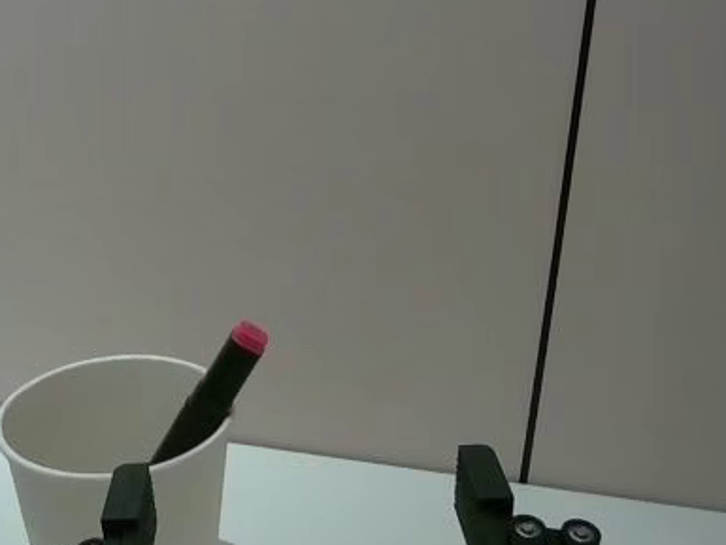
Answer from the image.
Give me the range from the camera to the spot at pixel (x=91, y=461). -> It's roughly 30.3 centimetres from the lens.
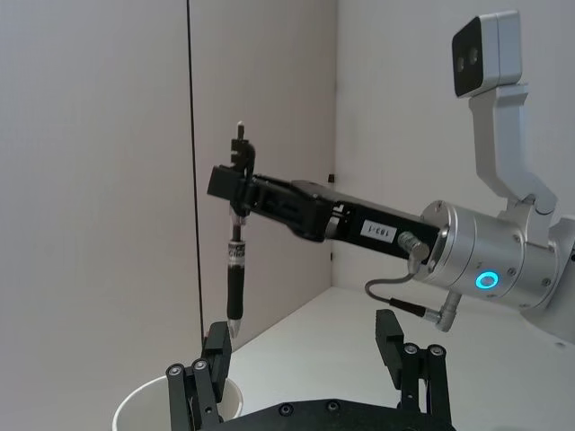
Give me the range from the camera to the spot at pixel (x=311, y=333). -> It's roughly 60.0 centimetres from the lens.
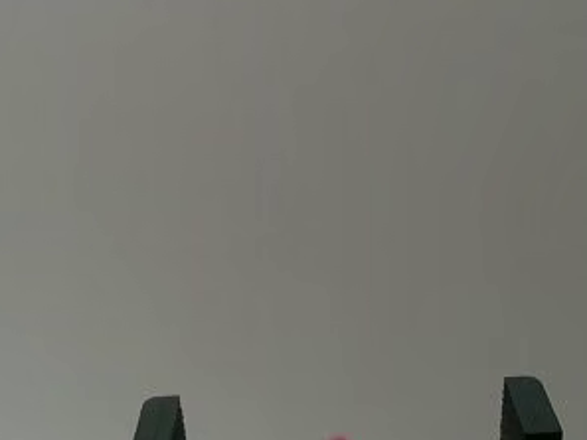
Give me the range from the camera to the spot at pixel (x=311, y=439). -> It's roughly 39.1 centimetres from the lens.
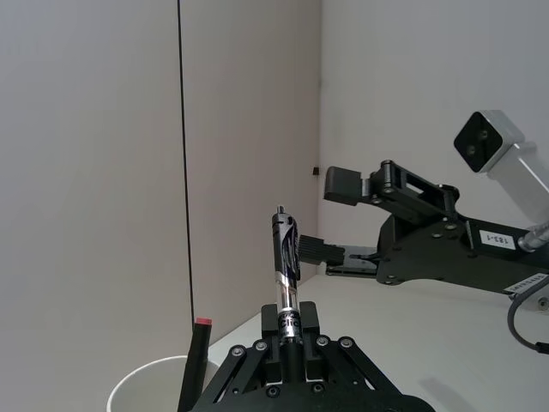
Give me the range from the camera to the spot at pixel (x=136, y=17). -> It's roughly 37.0 centimetres from the lens.
